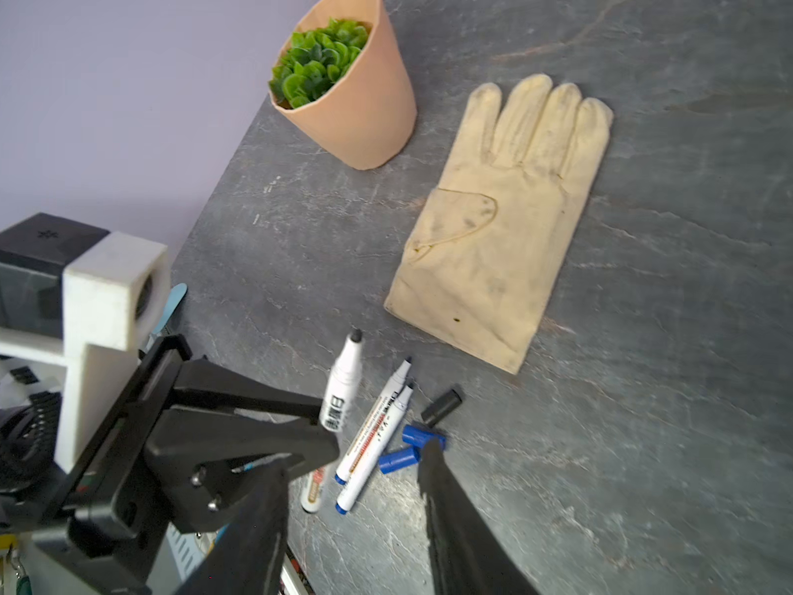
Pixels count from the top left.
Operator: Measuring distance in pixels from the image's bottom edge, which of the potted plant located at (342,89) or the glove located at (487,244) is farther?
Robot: the potted plant
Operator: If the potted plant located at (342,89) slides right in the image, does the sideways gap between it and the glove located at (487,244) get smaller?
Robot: yes
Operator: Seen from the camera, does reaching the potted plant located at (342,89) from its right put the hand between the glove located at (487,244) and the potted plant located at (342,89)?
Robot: yes
